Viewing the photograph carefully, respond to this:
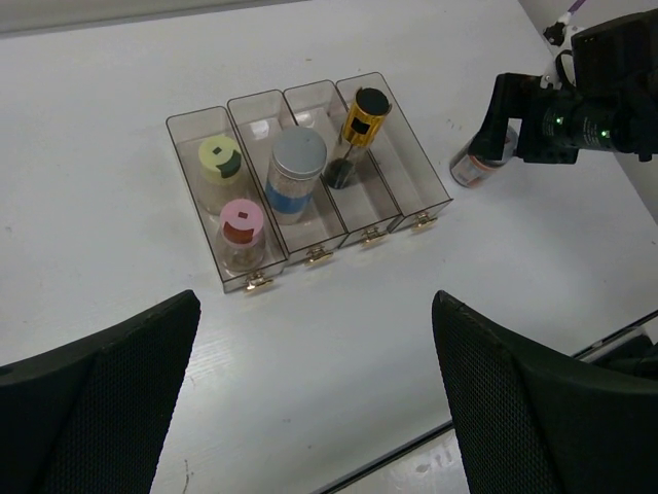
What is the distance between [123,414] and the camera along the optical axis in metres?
0.096

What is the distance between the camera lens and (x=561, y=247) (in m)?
0.642

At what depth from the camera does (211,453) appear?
45.1 centimetres

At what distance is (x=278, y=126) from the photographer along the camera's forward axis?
1.943 ft

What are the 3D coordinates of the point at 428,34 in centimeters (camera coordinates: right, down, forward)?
(18.0, -39.2, 72.7)

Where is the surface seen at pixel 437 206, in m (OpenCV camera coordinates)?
(0.150, -0.062, 0.561)

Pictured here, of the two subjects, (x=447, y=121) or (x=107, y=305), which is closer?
(x=107, y=305)

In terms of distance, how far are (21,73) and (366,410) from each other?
2.095 feet

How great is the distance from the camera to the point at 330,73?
2.138ft

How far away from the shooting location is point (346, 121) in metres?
0.461

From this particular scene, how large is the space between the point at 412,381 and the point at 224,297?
26.5 cm

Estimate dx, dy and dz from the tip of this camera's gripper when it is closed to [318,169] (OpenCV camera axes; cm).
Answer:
(-0.5, -10.2, 27.4)

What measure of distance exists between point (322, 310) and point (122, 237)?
26.8 cm

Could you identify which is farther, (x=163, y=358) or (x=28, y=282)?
(x=28, y=282)

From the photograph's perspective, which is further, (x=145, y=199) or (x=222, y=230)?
(x=145, y=199)

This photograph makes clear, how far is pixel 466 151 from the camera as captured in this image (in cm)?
59.6

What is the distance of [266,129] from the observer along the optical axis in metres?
0.592

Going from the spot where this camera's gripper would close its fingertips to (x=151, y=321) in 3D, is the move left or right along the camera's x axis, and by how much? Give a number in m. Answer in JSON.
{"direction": "left", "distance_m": 0.043}

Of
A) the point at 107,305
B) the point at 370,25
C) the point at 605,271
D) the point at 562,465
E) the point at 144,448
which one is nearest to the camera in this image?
the point at 562,465

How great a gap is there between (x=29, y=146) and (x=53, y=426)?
0.578 m

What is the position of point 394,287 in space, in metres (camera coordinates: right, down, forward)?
(0.090, 0.051, 0.560)

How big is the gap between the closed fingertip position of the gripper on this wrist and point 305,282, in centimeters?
38.8

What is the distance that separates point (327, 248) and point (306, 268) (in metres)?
0.038

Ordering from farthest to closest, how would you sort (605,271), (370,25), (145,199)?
(370,25), (605,271), (145,199)

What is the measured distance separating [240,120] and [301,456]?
1.457ft

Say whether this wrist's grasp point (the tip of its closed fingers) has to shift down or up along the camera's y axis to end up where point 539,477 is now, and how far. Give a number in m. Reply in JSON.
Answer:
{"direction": "down", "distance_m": 0.025}

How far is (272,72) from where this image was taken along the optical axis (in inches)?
24.74
